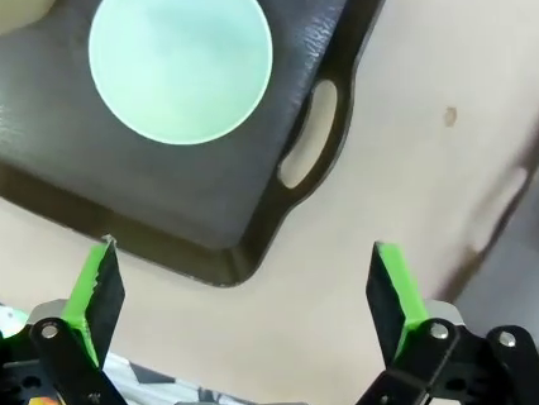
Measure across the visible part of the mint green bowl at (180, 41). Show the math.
True span: about 11.3 cm
Edges: (89, 51), (271, 51)
Span in pixels = 271 - 89 = 182 px
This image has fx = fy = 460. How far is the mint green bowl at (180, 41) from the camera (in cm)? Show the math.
Distance = focal length * true span / span in pixels = 460 * 11.3 / 182 = 28.6 cm
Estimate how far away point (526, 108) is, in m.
0.319
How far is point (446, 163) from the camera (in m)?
0.341
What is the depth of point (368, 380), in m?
0.422
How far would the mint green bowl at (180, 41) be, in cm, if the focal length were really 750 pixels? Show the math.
Distance = focal length * true span / span in pixels = 750 * 11.3 / 182 = 46.6 cm
